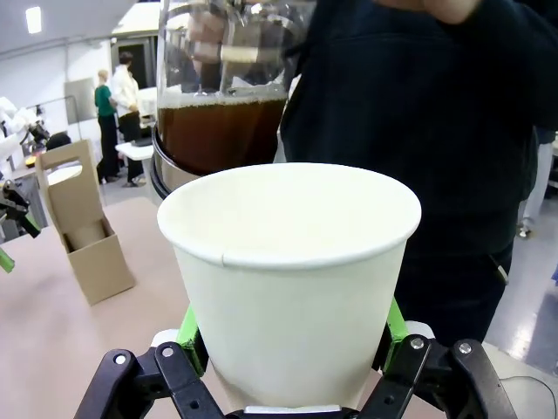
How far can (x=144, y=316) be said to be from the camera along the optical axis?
38.5 centimetres

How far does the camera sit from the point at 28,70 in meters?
3.918

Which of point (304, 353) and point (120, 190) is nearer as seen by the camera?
point (304, 353)

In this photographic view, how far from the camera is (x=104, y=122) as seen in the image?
152.97 inches

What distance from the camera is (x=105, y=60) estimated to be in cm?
493.9

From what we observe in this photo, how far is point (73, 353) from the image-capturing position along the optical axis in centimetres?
31.4

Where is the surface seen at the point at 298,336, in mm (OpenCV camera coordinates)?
(5, 30, 77)

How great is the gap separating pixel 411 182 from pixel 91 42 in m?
6.561

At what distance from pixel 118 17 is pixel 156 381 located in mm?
5714

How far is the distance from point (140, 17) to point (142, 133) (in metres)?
2.878

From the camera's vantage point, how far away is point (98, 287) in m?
0.407

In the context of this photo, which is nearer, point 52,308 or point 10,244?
point 52,308

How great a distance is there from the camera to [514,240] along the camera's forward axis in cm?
216.9

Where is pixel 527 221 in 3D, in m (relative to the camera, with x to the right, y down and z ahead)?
(2.229, 0.039, 2.233)

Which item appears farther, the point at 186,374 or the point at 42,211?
the point at 42,211

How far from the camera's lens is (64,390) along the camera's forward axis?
0.846ft

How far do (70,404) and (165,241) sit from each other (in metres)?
0.376

